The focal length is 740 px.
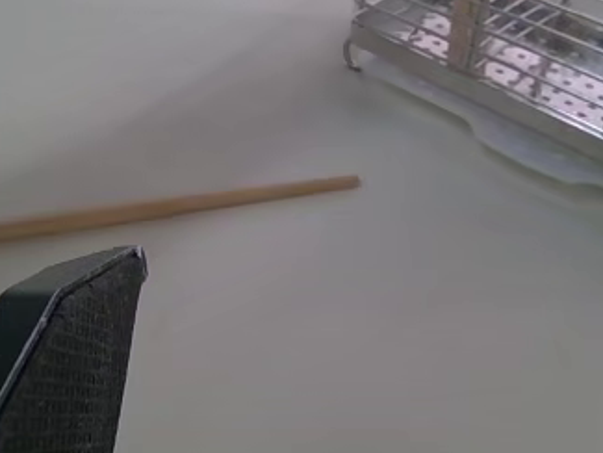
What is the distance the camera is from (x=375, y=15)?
36.6cm

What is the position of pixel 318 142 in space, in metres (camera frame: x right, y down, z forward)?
(0.007, -0.037, 0.318)

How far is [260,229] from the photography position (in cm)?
27.3

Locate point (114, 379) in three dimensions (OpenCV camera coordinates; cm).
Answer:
(-2.3, 1.9, 9.0)

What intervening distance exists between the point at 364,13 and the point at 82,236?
18.5 cm

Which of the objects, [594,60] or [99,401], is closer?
[99,401]

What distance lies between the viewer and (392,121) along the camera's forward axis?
13.09 inches

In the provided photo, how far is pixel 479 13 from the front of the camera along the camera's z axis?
1.015ft

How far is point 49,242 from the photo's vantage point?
0.847 ft

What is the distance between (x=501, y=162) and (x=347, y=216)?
7.8 centimetres

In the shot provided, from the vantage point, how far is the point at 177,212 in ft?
0.90

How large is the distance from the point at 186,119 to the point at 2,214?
3.60 inches

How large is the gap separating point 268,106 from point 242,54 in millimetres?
47

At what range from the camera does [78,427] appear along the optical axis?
7.6cm

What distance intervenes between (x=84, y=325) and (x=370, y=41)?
0.966 feet

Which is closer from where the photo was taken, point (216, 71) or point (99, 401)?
point (99, 401)

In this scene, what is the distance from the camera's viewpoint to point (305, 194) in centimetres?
29.1

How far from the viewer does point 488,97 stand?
31.3 centimetres

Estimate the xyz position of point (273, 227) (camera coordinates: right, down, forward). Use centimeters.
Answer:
(-1.0, 0.0, 27.4)

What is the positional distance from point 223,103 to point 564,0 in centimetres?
17.5
